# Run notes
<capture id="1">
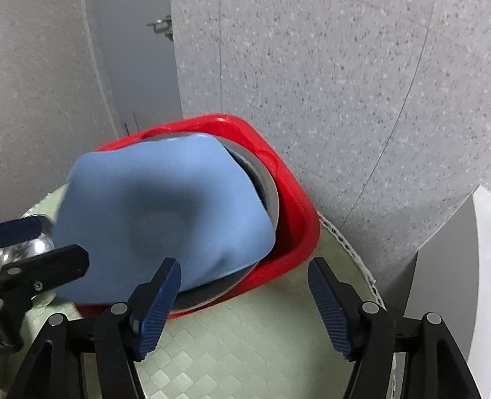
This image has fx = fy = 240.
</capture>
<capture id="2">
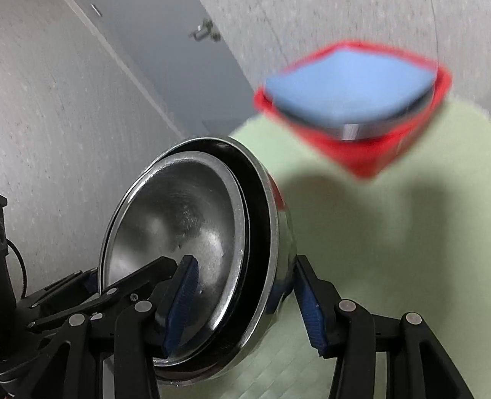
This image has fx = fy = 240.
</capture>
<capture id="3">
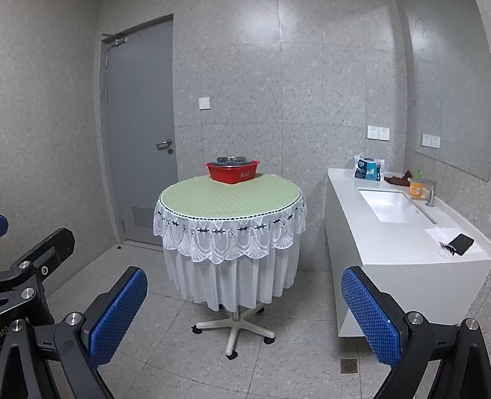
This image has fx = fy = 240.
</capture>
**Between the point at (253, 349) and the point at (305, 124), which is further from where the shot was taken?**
the point at (305, 124)

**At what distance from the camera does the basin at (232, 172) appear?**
around 102.0 cm

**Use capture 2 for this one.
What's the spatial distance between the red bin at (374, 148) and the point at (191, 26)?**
around 109.9 cm

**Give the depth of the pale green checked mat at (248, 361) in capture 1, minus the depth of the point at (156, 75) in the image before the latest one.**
-110.7 cm

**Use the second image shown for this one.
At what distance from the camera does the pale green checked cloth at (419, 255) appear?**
around 17.8 cm

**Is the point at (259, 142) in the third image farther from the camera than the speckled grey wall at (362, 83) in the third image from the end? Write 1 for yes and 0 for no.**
1

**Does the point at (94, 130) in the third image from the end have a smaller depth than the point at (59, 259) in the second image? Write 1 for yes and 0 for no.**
0

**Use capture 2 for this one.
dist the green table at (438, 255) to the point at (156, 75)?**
around 161.3 cm

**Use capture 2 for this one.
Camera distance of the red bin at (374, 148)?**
around 18.2 cm

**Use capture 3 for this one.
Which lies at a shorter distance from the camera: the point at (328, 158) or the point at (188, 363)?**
the point at (188, 363)

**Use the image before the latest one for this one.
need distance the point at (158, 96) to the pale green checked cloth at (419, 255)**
around 172.2 cm

